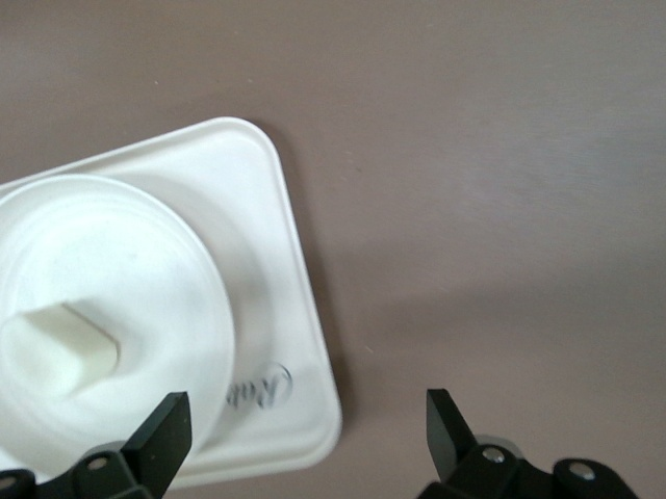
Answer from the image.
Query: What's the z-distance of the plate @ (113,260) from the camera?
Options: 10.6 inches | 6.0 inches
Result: 10.6 inches
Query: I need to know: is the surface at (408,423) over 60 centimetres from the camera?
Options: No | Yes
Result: No
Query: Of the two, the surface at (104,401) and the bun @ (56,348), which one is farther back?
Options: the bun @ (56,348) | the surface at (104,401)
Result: the surface at (104,401)
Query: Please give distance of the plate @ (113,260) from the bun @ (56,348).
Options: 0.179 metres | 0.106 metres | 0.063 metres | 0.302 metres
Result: 0.063 metres
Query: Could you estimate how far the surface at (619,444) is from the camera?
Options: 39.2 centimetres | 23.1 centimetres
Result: 23.1 centimetres
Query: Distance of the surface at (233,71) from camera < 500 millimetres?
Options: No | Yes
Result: Yes
